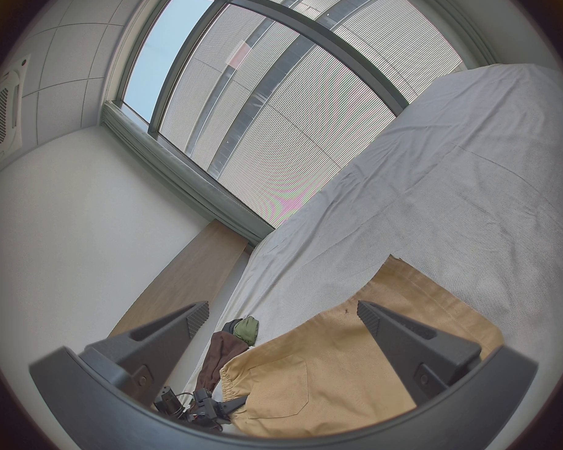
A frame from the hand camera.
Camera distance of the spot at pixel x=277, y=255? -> approx. 84.0 cm
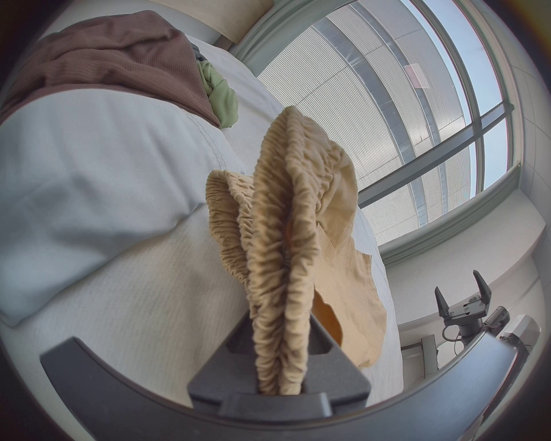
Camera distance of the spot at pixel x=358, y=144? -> approx. 101.3 cm
